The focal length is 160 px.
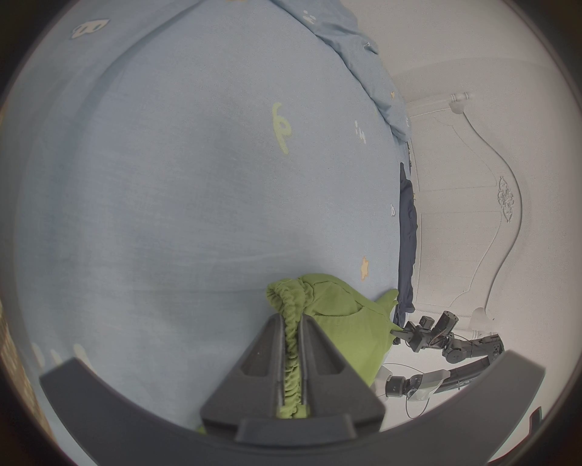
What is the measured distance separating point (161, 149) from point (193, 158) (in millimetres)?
20

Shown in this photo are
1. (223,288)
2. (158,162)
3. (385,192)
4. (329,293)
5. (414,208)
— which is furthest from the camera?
(414,208)

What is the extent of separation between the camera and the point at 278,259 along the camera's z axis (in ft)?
0.399

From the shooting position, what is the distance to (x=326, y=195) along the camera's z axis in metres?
0.165

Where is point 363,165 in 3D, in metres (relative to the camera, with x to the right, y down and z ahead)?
(0.123, -0.116, 0.240)

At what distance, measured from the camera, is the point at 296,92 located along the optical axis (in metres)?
0.135

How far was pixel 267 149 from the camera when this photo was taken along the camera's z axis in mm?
114

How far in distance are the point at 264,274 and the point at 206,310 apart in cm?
4.7

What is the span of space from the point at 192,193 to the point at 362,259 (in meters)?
0.235

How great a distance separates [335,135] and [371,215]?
0.489 feet

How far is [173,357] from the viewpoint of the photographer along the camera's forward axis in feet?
0.214

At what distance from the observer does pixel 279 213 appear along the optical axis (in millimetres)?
122

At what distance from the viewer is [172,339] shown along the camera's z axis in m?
0.067

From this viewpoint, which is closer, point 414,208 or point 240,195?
point 240,195

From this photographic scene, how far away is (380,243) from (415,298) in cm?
73.8

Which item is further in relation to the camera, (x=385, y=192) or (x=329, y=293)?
(x=385, y=192)

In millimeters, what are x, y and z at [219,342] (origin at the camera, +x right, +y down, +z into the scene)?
(-48, 73, 87)

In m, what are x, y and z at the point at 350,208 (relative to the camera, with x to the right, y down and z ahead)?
(0.079, -0.034, 0.202)

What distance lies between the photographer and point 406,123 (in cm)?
48.7

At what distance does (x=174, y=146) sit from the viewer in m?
0.070

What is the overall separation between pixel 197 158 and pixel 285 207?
73 millimetres

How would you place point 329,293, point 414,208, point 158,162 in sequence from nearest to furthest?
point 158,162
point 329,293
point 414,208

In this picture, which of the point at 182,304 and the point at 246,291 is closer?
the point at 182,304
